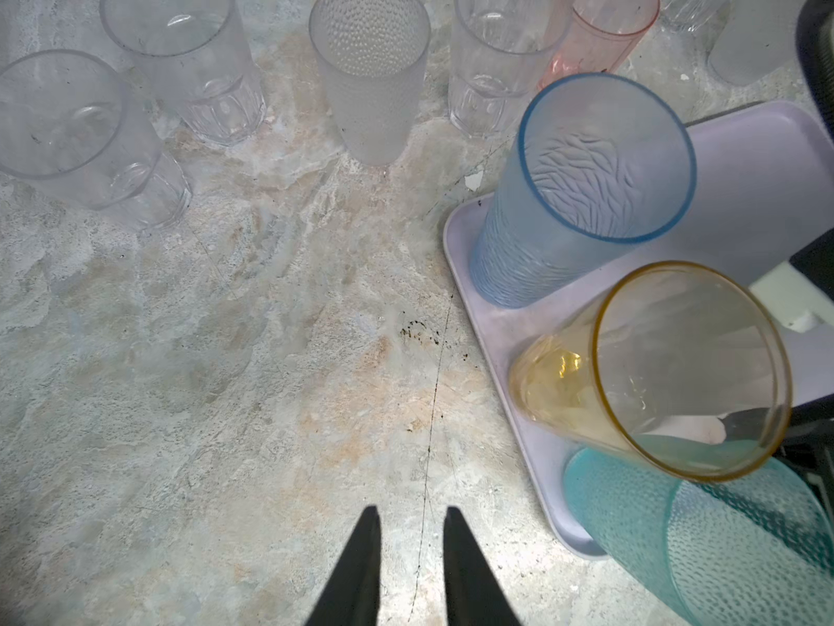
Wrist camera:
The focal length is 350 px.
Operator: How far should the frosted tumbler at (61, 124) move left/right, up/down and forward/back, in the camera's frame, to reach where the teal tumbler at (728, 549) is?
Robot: right 381 millimetres, down 220 millimetres, back 97 millimetres
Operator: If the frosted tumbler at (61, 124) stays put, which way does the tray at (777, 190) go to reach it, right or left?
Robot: left
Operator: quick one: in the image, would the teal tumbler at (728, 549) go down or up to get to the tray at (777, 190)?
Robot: up
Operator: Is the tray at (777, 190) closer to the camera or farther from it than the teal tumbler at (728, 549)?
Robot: farther
